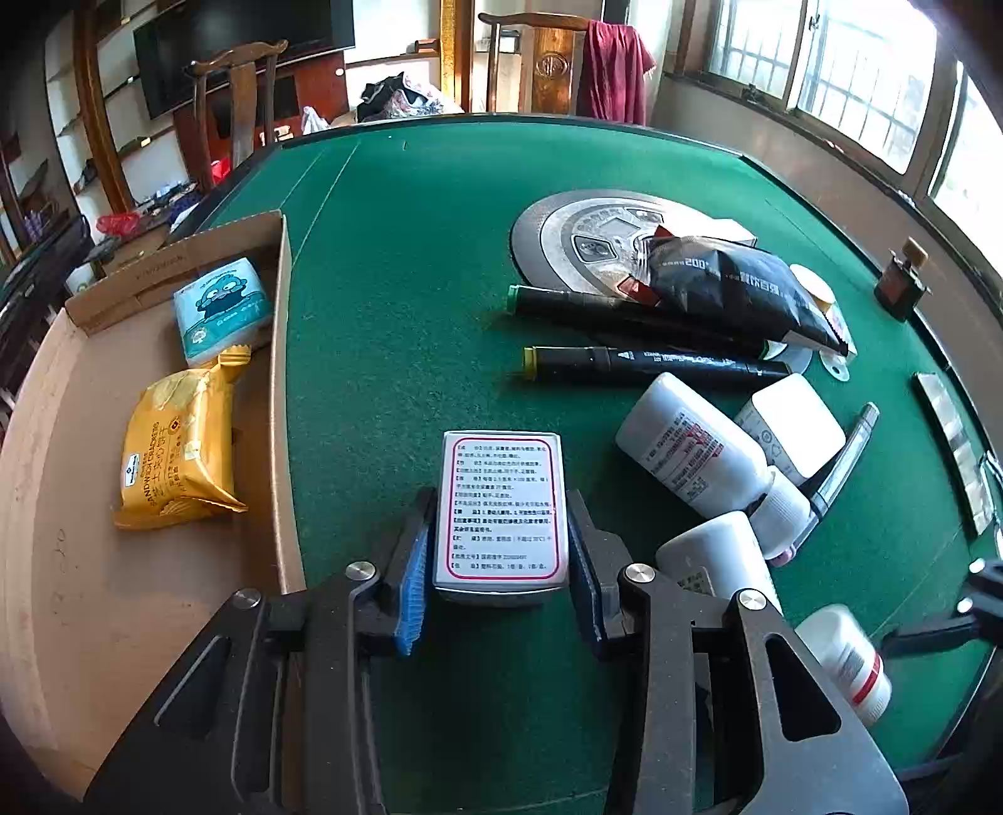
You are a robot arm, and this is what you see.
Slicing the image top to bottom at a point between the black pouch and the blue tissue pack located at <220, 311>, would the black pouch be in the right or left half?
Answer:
right
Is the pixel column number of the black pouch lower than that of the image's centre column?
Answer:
no
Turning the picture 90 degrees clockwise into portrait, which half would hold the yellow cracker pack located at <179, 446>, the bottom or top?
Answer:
top
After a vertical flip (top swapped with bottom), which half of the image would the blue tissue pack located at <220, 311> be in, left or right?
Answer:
left
